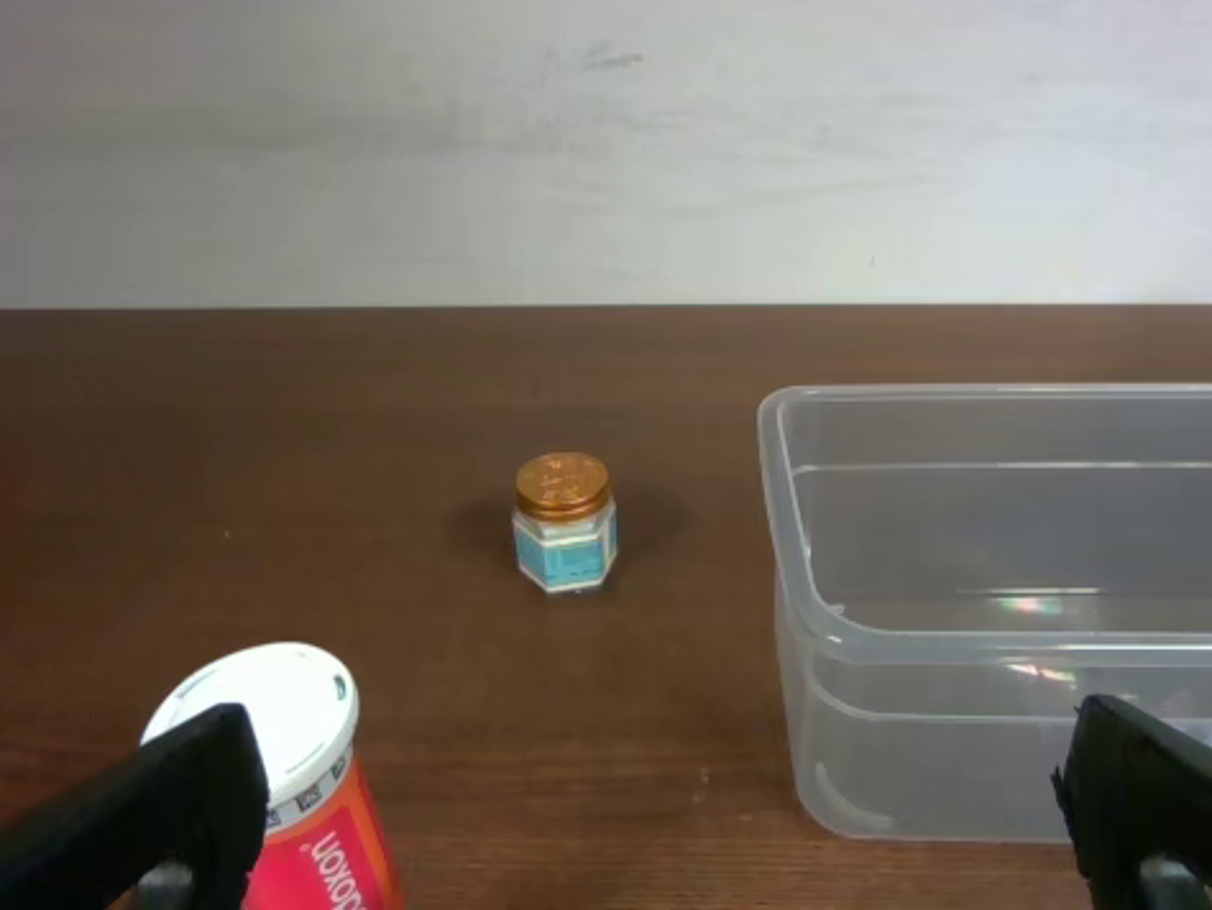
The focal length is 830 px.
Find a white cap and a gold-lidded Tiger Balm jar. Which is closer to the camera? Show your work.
White cap: pixel (287, 678), depth ≈ 16.3 cm
Gold-lidded Tiger Balm jar: pixel (563, 525), depth ≈ 34.0 cm
Compare the depths: 16.3 < 34.0
Closer to the camera: white cap
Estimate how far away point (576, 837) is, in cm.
26.4
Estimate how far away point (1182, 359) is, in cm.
54.4
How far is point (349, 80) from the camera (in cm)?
53.7
